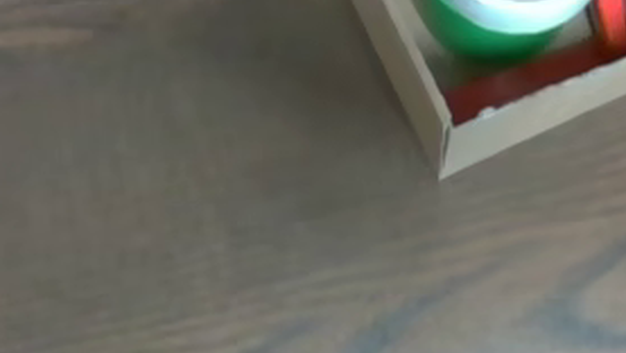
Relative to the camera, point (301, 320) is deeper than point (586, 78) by 7.6 centimeters.
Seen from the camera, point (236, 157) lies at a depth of 40.8 centimeters.
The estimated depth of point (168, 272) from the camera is 39.9 centimeters.
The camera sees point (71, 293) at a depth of 40.3 centimeters.
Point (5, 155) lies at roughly 42.6 centimeters from the camera.
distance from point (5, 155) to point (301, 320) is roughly 17.9 centimeters
